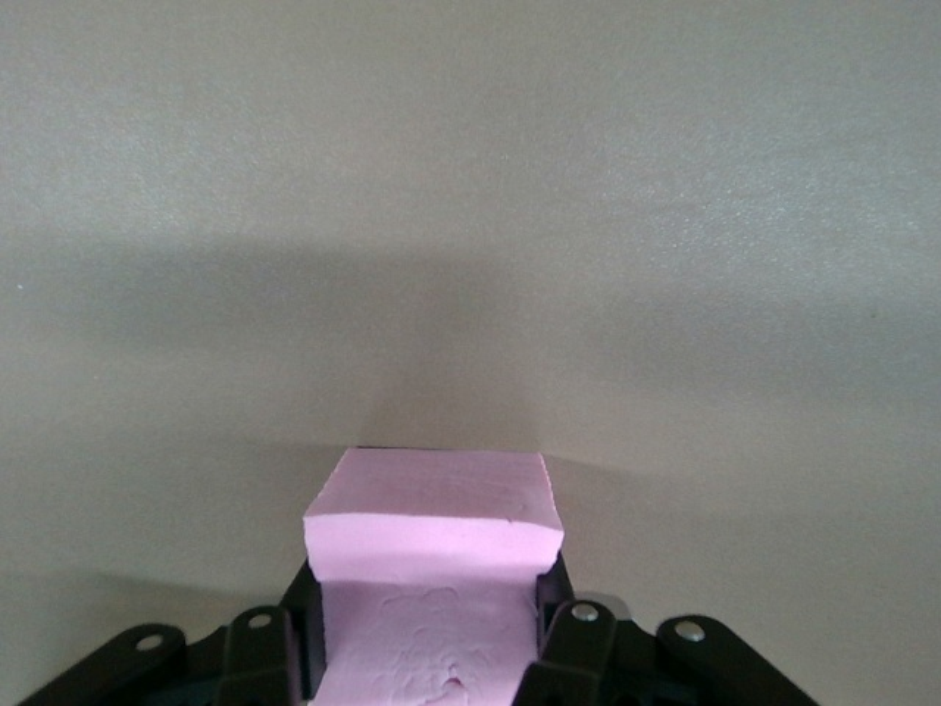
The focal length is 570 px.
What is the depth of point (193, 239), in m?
0.178
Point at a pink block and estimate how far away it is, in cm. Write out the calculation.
Position in the image: (433, 543)
Opposite edges: (318, 577), (534, 577)
Size in the image = 534 − 318 = 216 px
True size ≈ 5.0 cm
Distance from the camera = focal length × true size / size in the image = 570 × 5.0 / 216 = 13.2 cm
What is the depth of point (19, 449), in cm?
19.4
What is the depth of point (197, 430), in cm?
18.8
